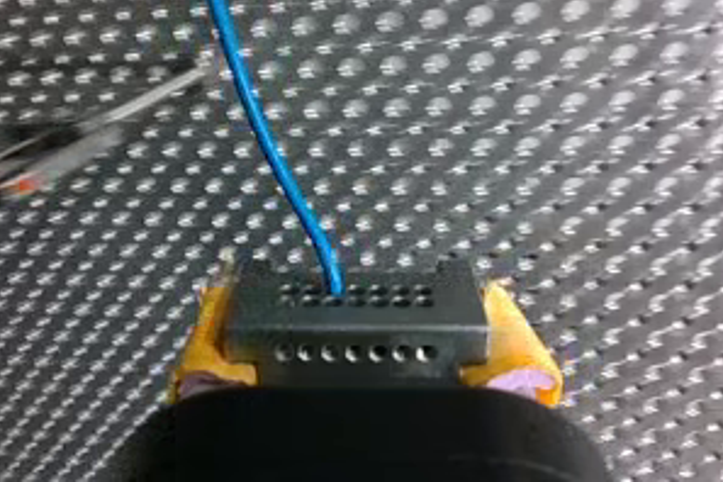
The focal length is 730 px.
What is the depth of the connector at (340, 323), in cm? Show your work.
Real size: about 4.3 cm
Edge pixels: (225, 323), (485, 323)
Size in the image = 485 - 225 = 260 px
Distance = focal length * real size / size in the image = 730 * 4.3 / 260 = 12.1 cm
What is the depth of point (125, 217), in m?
0.411
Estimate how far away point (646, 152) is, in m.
0.328
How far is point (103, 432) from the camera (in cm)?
48.0
